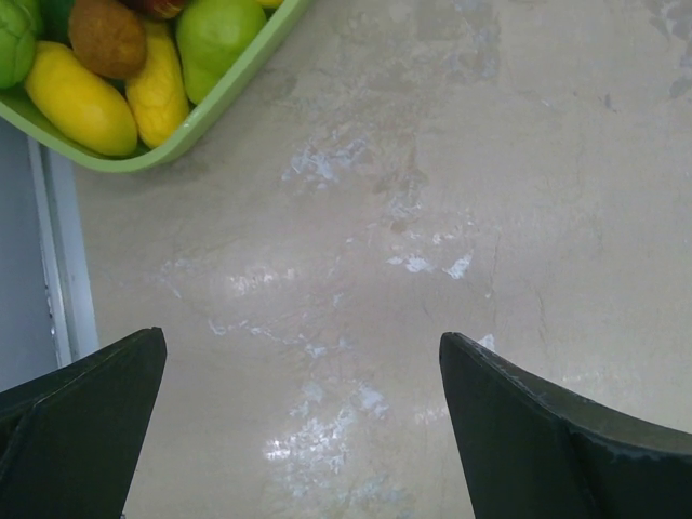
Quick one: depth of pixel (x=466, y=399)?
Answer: 12.3 centimetres.
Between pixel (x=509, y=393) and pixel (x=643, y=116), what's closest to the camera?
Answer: Pixel (x=509, y=393).
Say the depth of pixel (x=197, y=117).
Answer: 32.4 centimetres.
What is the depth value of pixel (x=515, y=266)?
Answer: 40.4 centimetres.
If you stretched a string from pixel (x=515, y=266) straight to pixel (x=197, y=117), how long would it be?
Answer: 28.3 centimetres.
